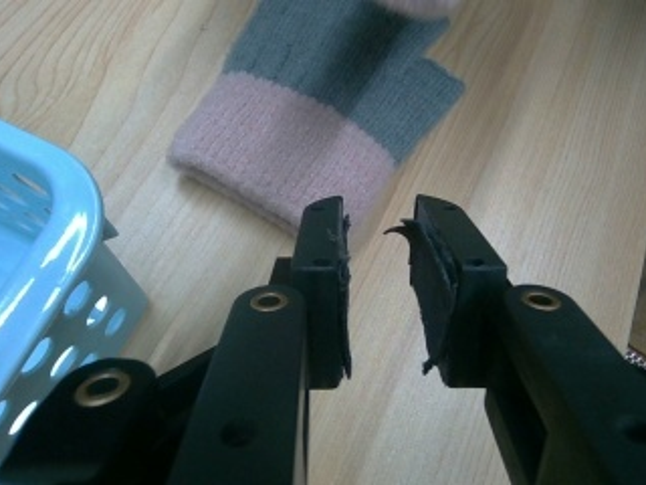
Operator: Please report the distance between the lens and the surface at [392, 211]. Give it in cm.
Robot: Somewhere near 18.8 cm.
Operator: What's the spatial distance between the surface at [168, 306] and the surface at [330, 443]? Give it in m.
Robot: It comes to 0.076 m.
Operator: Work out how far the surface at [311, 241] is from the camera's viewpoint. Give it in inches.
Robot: 3.6 in or so.
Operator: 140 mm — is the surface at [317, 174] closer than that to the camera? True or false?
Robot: false
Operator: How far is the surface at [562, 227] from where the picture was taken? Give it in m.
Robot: Approximately 0.192 m.
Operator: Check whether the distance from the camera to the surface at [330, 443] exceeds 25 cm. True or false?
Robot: false
